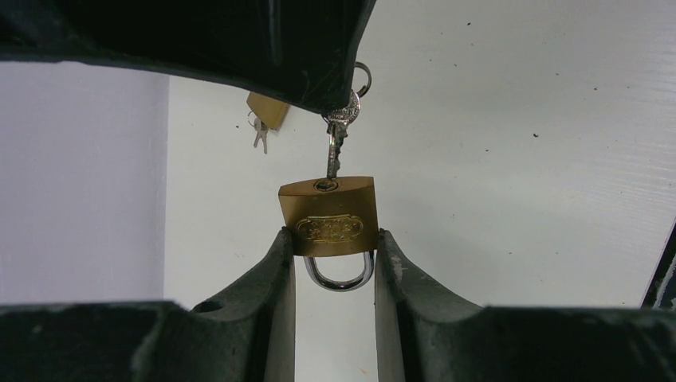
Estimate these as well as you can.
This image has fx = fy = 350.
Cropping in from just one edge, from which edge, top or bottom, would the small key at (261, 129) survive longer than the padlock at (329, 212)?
Bottom.

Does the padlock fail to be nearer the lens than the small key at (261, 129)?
No.

